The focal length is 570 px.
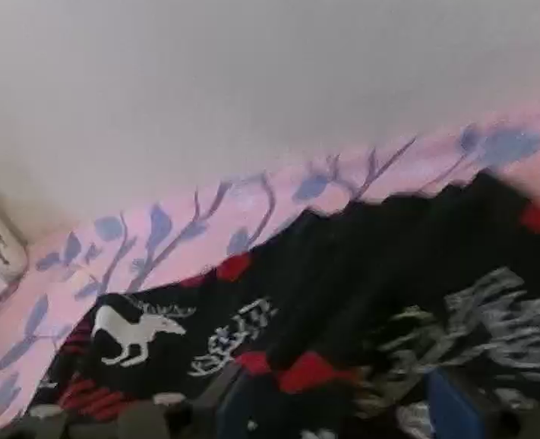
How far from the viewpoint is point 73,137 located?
402 mm

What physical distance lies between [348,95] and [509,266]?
14.2 cm

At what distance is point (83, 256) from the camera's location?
43.4 cm

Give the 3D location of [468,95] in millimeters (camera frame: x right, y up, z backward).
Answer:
(101, 65, -275)

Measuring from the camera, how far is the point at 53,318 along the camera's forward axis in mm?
382

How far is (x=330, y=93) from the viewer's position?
0.999ft

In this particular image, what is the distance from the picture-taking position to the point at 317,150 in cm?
33.5

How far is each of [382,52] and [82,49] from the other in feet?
0.631

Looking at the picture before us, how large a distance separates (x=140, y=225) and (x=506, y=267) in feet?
0.923

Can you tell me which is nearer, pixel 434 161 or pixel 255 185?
pixel 434 161

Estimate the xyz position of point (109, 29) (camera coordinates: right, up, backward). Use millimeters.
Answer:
(-100, 116, -326)

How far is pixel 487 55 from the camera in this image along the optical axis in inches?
10.04

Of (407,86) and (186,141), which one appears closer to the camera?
(407,86)

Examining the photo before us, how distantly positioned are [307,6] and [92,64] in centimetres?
15.4

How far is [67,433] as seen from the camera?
0.085 meters

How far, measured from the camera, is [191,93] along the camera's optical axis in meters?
0.339

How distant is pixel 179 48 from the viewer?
12.56 inches

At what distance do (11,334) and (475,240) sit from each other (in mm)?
350

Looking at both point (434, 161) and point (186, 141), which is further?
point (186, 141)

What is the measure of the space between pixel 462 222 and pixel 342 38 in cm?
11.6

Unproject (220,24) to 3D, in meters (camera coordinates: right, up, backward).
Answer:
(-0.029, 0.107, -0.299)
